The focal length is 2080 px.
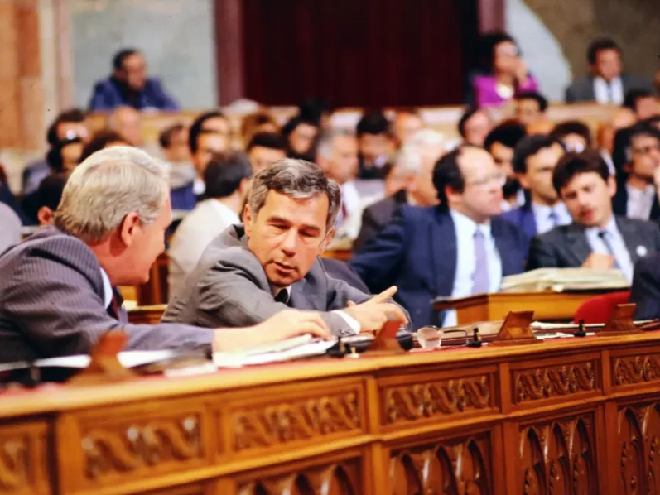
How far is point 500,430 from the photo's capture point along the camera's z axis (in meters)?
4.97

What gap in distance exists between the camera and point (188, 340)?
4.57m

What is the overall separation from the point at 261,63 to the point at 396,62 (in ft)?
5.79

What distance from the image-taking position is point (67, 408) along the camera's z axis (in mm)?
3204

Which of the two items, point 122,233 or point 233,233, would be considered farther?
point 233,233

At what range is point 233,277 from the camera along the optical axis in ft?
18.2

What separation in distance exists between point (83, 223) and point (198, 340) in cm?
56

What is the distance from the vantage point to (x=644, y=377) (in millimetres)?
6025

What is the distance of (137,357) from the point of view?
170 inches

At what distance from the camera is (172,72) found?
20.9 metres

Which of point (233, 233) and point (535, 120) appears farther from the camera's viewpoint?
point (535, 120)

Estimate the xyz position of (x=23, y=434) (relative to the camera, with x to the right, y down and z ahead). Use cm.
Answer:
(-46, 28, 313)

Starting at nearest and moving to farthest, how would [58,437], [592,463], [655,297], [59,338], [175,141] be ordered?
[58,437], [59,338], [592,463], [655,297], [175,141]

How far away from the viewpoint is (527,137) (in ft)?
43.2

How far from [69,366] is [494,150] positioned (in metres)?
10.5

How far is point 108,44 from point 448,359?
15.7 metres

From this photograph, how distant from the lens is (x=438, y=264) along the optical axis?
10466 millimetres

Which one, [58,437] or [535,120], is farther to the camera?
[535,120]

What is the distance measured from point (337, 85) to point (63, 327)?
19.4m

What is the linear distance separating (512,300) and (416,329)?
1.85 feet

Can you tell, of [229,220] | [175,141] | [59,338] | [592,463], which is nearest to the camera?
[59,338]

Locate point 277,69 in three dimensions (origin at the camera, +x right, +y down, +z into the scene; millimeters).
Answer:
(-593, -1995, 23213)

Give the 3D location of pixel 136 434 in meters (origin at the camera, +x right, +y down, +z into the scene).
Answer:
(-0.32, 0.31, 3.44)
